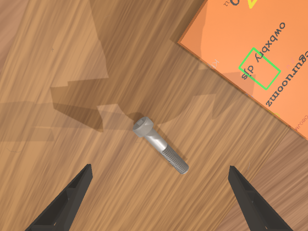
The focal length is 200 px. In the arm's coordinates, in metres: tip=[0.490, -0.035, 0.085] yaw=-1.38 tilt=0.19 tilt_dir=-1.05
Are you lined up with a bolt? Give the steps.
Bolt: at (159, 143)
Where the gripper would land: (151, 143)
Error right in the picture: about 0.007 m
Error up in the picture: about 0.000 m
Picture right, in the arm's axes = (cos(yaw), sin(yaw)) = (cos(-1.38), sin(-1.38)) = (0.190, -0.982)
Picture up, in the arm's axes = (-sin(yaw), cos(yaw)) = (0.982, 0.190)
Move = error right * picture right + error up * picture up = 0.007 * (0.190, -0.982) + 0.000 * (0.982, 0.190) = (0.001, -0.007) m
New position = tip + move = (0.490, -0.035) + (0.001, -0.007) = (0.491, -0.042) m
Distance to move = sqrt(0.001^2 + (-0.007)^2) = 0.007 m
Lined up (within 0.02 m)? 0.007 < 0.02, so yes
